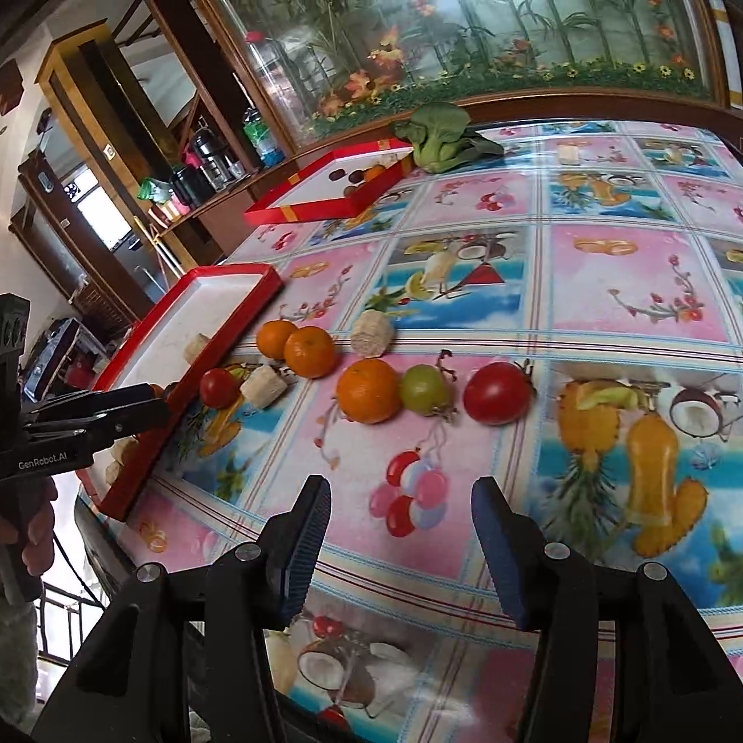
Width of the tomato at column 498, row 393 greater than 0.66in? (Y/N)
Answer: Y
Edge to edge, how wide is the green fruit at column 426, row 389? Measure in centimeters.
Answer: Something like 2.8cm.
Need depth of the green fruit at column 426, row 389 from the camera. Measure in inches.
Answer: Close to 6.9in.
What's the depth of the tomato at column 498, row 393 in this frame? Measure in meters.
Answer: Depth: 0.155m.
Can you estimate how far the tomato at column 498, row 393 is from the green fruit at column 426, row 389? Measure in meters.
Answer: About 0.038m apart.
